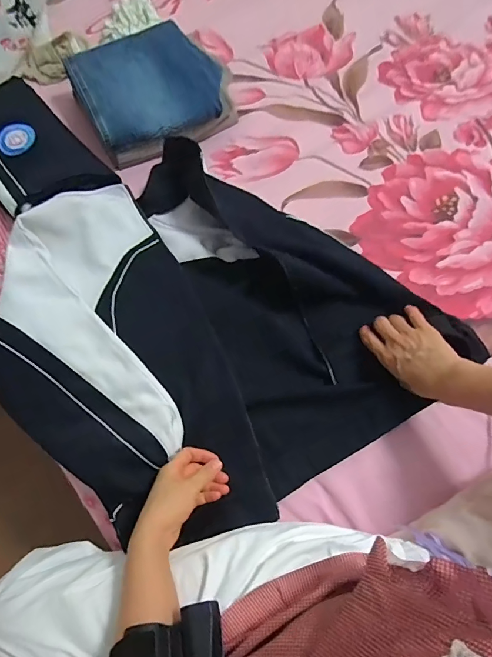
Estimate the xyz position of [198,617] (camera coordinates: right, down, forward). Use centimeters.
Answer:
(-4.4, 26.7, 33.1)

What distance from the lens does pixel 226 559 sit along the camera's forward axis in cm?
39.7

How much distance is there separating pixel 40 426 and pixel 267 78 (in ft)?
2.904

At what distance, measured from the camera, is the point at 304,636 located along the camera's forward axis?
0.988ft

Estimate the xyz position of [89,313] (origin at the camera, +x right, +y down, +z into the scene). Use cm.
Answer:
(-25.3, -2.0, 63.2)

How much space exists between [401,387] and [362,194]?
415mm

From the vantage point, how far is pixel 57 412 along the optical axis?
0.544 metres

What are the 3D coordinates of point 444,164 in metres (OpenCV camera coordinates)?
(0.387, -0.312, 0.874)

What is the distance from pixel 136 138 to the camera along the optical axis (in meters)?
0.793

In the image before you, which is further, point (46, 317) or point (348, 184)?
point (348, 184)

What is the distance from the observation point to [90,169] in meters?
0.766

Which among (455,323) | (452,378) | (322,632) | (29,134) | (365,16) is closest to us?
(322,632)

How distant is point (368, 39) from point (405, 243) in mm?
603

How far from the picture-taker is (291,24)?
3.555ft

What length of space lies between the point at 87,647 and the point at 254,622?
169mm

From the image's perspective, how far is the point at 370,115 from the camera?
93.2cm

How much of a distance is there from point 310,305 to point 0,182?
0.584m

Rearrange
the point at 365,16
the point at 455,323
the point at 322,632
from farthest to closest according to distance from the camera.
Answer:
the point at 365,16
the point at 455,323
the point at 322,632

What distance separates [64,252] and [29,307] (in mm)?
114

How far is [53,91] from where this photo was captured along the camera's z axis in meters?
0.895

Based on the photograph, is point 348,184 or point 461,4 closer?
point 348,184

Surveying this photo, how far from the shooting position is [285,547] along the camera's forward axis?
0.408m
